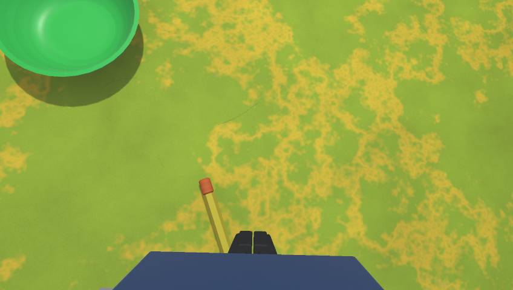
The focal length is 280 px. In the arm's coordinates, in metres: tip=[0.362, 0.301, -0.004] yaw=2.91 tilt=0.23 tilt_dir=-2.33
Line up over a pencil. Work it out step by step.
Pencil: at (215, 215)
Where the gripper would land: (243, 234)
Offset right in the image ≈ -0.019 m
Offset up in the image ≈ 0.013 m
Image right, in the arm's axes = (cos(yaw), sin(yaw)) = (cos(2.91), sin(2.91)) = (-0.973, 0.230)
Image up, in the arm's axes = (-sin(yaw), cos(yaw)) = (-0.230, -0.973)
Move = offset right · image right + offset up · image up = -0.019 · (-0.973, 0.230) + 0.013 · (-0.230, -0.973) = (0.015, -0.017) m
New position = tip + move = (0.362, 0.301) + (0.015, -0.017) = (0.377, 0.284) m
Distance to move = √(0.015² + (-0.017)²) = 0.023 m
Lined up before moving (within 0.02 m)? 0.023 ≥ 0.02, so no
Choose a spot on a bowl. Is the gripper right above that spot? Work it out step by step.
Bowl: at (66, 34)
Where the gripper would land: (243, 234)
Offset right in the image ≈ -0.134 m
Offset up in the image ≈ 0.140 m
Image right, in the arm's axes = (cos(yaw), sin(yaw)) = (cos(2.91), sin(2.91)) = (-0.973, 0.230)
Image up, in the arm's axes = (-sin(yaw), cos(yaw)) = (-0.230, -0.973)
Move = offset right · image right + offset up · image up = -0.134 · (-0.973, 0.230) + 0.140 · (-0.230, -0.973) = (0.098, -0.167) m
New position = tip + move = (0.362, 0.301) + (0.098, -0.167) = (0.460, 0.134) m
Distance to move = √(0.098² + (-0.167)²) = 0.194 m
Lined up (within 0.02 m)? 0.194 ≥ 0.02, so no
